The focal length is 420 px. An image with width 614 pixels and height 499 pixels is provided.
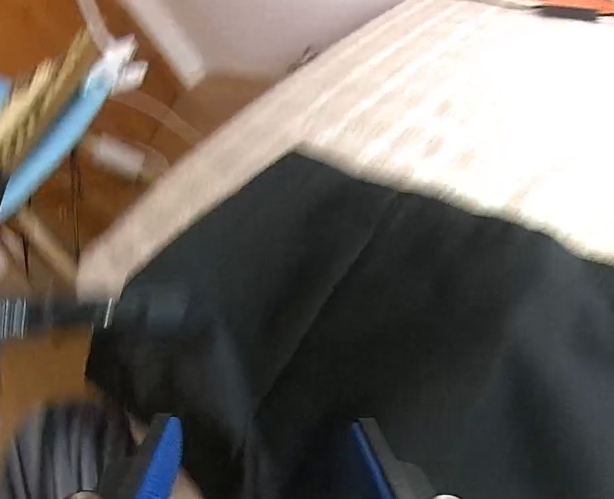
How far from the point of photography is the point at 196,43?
1415 mm

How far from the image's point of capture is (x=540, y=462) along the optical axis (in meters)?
0.116

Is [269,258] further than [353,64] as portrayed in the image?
No

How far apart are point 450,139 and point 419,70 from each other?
4.08 inches

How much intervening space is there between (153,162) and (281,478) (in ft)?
2.563

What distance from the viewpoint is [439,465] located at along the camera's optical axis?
5.12 inches

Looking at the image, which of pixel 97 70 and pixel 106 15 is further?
pixel 106 15

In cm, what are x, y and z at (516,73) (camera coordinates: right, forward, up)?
(16.3, 27.4, 14.1)

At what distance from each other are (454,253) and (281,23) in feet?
3.052

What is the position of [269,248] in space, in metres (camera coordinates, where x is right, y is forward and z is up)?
(-0.021, 0.234, 0.000)

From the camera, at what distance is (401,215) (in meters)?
0.212

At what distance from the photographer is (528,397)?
131 mm

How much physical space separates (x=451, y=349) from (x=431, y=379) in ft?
0.048

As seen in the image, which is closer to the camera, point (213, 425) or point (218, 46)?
point (213, 425)

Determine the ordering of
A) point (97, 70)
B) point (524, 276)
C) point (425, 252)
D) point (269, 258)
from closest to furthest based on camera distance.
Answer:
point (524, 276) < point (425, 252) < point (269, 258) < point (97, 70)

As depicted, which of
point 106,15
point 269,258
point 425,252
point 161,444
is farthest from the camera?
point 106,15

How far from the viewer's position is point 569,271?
157 mm

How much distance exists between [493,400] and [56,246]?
0.724 m

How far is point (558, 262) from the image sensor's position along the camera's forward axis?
6.34 inches

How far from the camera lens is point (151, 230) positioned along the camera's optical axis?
32.7 cm

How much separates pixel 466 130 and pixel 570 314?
149 millimetres

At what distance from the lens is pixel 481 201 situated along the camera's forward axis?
214mm

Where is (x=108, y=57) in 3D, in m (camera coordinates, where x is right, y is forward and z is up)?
(-0.308, 0.574, 0.327)
